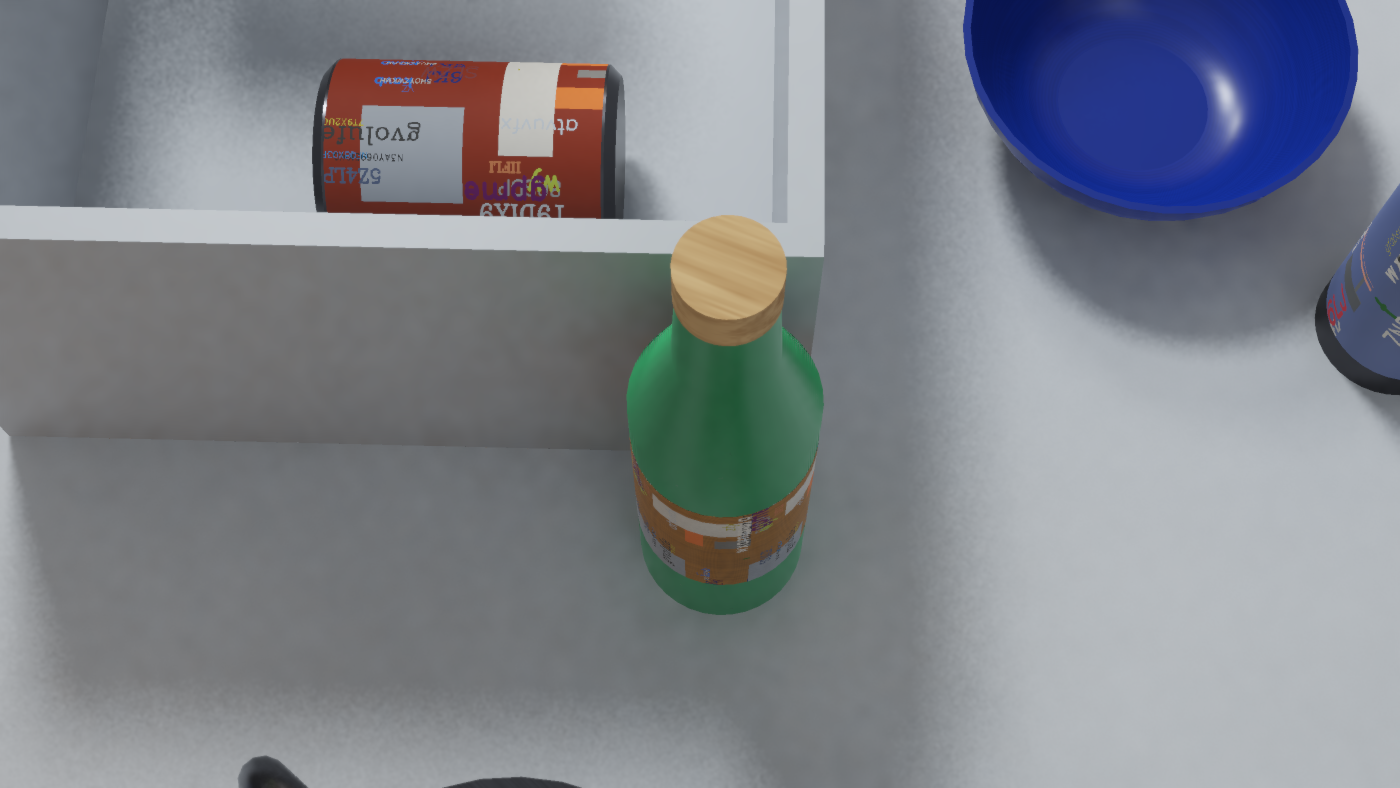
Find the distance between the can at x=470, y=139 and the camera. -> 675 mm
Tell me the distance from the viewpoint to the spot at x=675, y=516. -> 593 mm
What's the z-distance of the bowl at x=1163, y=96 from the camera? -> 763 mm
